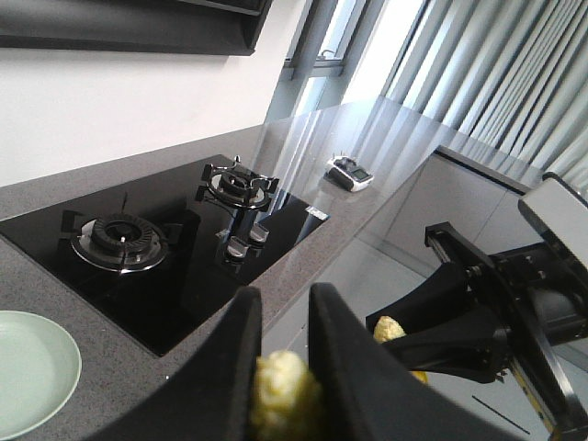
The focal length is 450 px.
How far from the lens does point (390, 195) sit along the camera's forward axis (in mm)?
1604

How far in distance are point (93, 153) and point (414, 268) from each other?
2423 mm

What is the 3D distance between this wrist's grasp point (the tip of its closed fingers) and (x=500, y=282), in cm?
21.4

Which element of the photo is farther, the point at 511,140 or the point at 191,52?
the point at 511,140

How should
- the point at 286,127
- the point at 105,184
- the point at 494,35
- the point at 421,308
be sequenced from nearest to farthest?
the point at 421,308, the point at 105,184, the point at 286,127, the point at 494,35

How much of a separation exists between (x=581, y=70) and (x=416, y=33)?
1095mm

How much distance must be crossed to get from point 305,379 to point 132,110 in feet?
3.582

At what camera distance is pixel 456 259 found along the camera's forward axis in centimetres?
33.0

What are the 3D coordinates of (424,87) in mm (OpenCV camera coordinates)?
(1059, -850, 3426)

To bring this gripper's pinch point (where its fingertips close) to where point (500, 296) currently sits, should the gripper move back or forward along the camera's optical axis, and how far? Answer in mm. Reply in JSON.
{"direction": "forward", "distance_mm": 164}

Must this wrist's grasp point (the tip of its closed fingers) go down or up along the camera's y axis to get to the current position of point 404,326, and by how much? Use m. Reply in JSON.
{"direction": "down", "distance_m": 0.055}

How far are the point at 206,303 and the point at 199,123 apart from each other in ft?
2.384

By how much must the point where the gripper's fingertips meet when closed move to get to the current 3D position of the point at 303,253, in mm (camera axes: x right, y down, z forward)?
(46, 94, 933)

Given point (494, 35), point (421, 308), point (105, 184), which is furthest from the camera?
point (494, 35)

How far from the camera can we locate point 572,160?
3.141 metres

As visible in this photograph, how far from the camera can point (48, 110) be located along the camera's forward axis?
884 mm

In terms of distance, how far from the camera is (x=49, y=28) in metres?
0.728

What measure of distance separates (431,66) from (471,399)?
2281 millimetres

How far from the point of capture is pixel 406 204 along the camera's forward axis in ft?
9.435

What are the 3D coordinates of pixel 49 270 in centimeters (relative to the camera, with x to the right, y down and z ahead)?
(-38.3, 11.5, 74.3)

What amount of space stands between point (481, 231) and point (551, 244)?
8.889 feet

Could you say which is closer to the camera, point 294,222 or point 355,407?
point 355,407

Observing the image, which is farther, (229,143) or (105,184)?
(229,143)

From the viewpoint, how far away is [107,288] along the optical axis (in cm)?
75.3

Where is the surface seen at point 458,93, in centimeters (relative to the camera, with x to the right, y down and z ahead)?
(128.1, -78.3, 332.3)

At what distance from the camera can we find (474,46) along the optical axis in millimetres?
3213

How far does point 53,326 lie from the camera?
0.631 m
